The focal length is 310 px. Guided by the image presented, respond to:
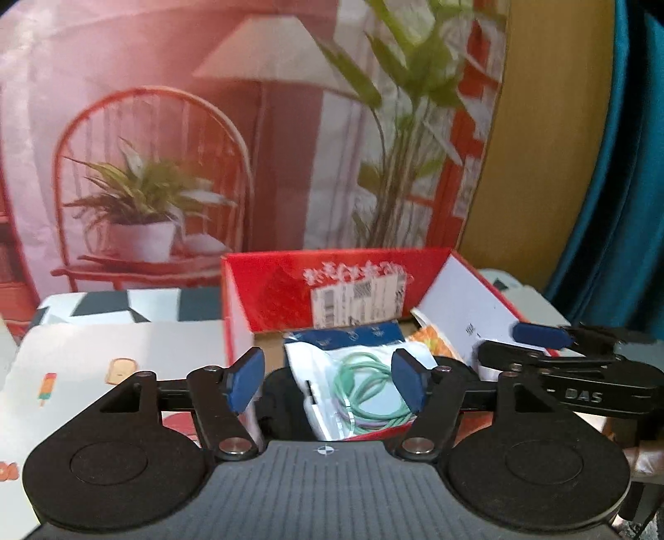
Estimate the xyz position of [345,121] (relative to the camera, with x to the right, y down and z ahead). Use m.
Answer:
(0.033, -0.282, 0.502)

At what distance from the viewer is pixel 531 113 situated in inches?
20.05

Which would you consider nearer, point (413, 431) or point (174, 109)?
point (413, 431)

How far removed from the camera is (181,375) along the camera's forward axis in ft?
1.06

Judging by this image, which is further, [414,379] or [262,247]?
[262,247]

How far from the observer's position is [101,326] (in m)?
0.36

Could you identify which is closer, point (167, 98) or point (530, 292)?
point (167, 98)

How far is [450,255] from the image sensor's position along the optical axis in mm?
408

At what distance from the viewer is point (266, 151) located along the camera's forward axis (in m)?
0.50

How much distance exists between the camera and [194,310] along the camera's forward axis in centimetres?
42.7

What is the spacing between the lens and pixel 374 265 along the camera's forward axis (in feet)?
1.24

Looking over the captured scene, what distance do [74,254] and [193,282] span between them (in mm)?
277

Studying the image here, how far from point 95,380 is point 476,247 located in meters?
0.81

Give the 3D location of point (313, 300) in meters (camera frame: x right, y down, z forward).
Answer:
(-0.017, 0.024, 0.377)

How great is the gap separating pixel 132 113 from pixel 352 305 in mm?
469

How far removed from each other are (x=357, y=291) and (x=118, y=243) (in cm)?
46.3

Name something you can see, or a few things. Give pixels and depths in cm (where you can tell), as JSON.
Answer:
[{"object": "red cardboard box", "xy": [270, 291], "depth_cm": 35.3}, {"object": "blue packet", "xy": [353, 332], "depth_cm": 32.8}, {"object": "yellow wall", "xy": [540, 146], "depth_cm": 53.7}, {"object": "coiled green cable", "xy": [365, 391]}, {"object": "teal curtain", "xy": [623, 166]}]

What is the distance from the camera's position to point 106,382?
287 mm
